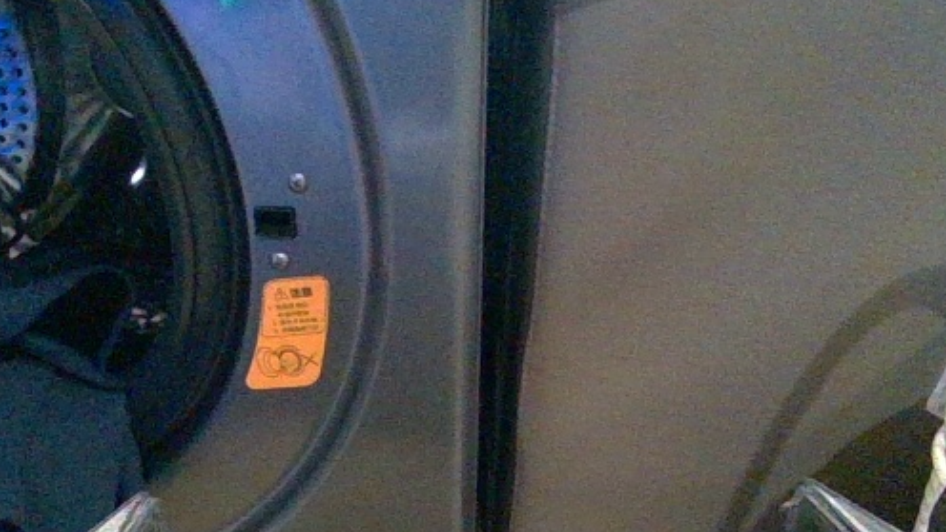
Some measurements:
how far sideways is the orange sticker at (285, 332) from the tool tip For the orange sticker at (285, 332): 0.060 m left.
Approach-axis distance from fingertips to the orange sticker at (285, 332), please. That'd be 0.233 m.
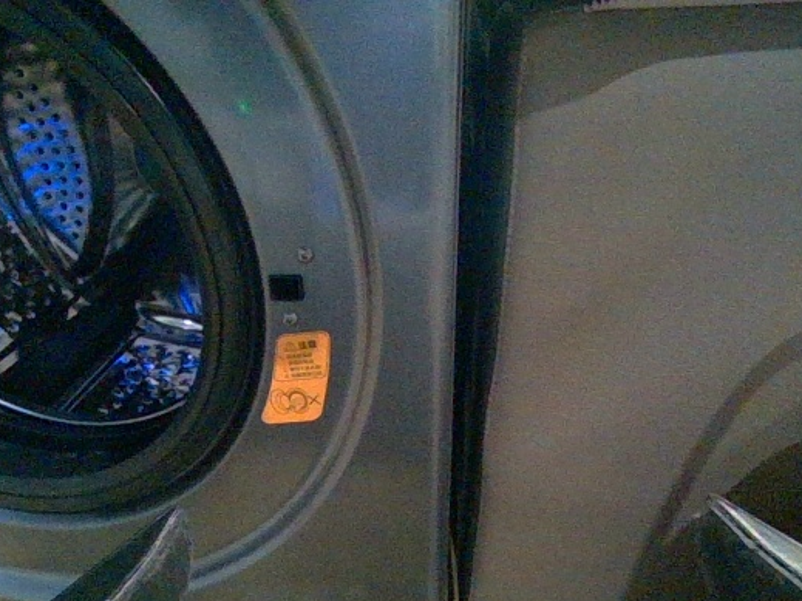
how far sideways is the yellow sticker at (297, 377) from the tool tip For the yellow sticker at (297, 377): 0.055 m left.
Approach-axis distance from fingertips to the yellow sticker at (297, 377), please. That'd be 0.229 m.
